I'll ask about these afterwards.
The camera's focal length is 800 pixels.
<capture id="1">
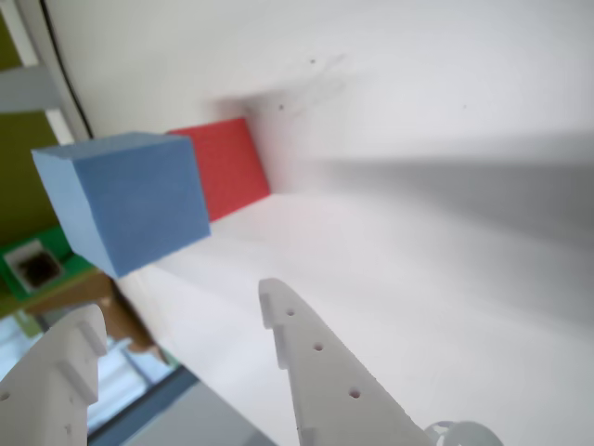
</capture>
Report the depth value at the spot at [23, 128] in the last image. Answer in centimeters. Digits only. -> 52.2
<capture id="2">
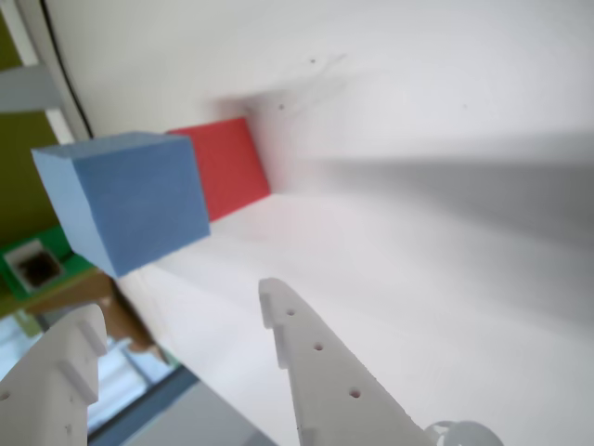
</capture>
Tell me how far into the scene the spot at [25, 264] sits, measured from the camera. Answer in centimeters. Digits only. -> 52.1
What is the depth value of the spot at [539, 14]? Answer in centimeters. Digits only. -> 16.7
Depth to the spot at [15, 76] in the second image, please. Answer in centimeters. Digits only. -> 49.0
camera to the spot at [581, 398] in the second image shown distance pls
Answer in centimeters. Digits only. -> 21.8
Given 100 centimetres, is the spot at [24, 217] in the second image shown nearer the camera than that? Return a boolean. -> True
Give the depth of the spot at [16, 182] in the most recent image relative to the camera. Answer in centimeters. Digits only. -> 52.3
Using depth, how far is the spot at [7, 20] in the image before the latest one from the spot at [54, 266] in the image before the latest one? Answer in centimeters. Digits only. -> 16.0
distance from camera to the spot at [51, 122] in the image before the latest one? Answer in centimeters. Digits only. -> 54.3
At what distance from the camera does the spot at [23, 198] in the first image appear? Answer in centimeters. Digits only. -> 53.2
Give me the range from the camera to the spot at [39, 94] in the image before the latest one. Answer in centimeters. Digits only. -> 50.8
